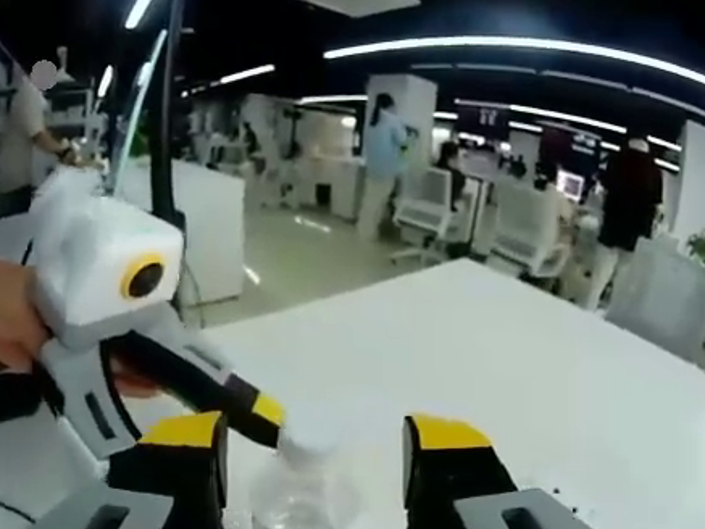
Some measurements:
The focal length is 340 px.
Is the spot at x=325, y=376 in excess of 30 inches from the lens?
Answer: No.
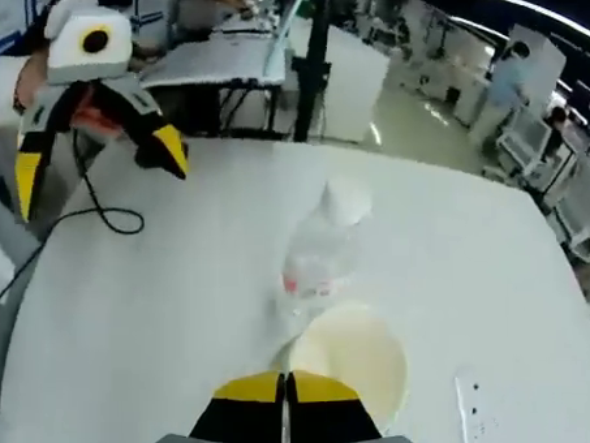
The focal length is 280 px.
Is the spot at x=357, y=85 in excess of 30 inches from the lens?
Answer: Yes.
